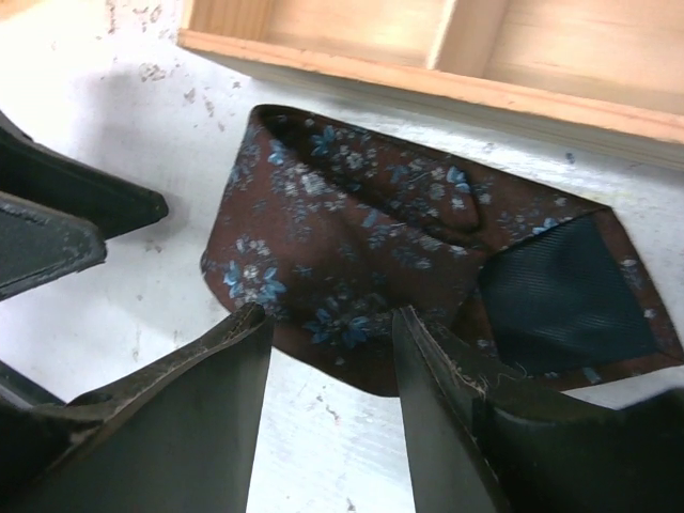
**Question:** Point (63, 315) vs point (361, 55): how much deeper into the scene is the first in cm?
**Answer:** about 12.1cm

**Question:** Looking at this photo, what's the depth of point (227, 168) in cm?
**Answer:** about 24.1cm

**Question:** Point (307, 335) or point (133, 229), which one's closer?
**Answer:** point (307, 335)

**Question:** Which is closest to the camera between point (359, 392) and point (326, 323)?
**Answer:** point (326, 323)

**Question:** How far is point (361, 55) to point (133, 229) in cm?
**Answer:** about 14.7cm

